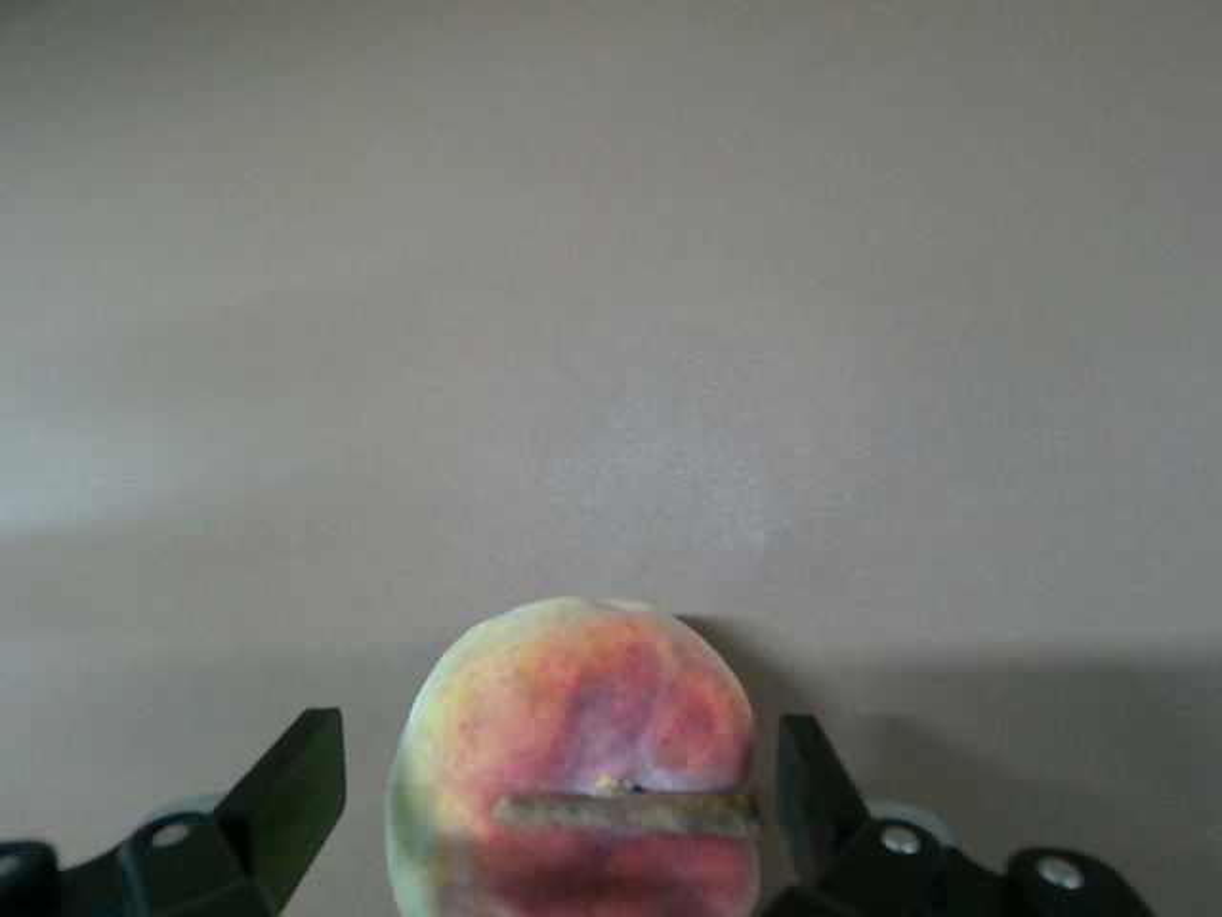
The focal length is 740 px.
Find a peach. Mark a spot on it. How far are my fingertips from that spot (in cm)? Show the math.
Where the fingertips would meet: pixel (567, 730), depth ≈ 16.4 cm
Peach: pixel (575, 755), depth ≈ 13.0 cm
Forward = object depth - fingertip depth = 13.0 - 16.4 = -3.4 cm
Right of the fingertips ≈ 0.4 cm
Down from the fingertips ≈ -0.8 cm
Distance = √(forward² + right² + down²) = √((-3.4)² + 0.4² + (-0.8)²) = 3.5 cm
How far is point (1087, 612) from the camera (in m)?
0.161
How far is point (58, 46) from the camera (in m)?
0.311
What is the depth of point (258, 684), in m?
0.228
